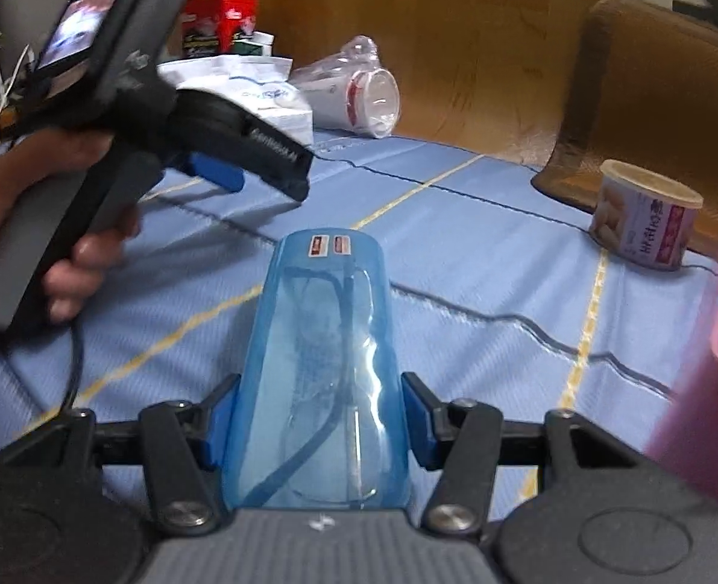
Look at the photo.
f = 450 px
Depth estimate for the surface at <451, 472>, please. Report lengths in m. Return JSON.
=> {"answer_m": 0.069}
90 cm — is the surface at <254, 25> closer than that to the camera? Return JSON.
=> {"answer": true}
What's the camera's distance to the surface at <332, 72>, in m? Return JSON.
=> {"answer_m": 0.497}
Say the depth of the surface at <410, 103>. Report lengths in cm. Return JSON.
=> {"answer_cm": 52.2}
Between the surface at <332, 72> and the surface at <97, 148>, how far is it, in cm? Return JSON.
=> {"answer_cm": 40.7}
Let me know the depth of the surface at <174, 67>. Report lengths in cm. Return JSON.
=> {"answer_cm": 34.6}
